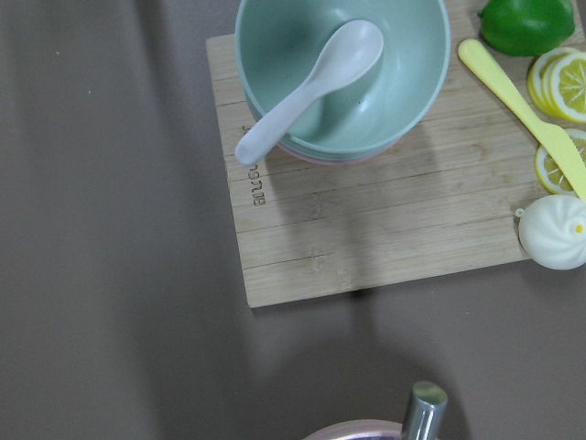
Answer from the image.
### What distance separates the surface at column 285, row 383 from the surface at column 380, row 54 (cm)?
27.2cm

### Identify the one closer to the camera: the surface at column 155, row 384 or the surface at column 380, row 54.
the surface at column 380, row 54

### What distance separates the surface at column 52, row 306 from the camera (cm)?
36.9cm

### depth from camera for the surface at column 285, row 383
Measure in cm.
35.8cm

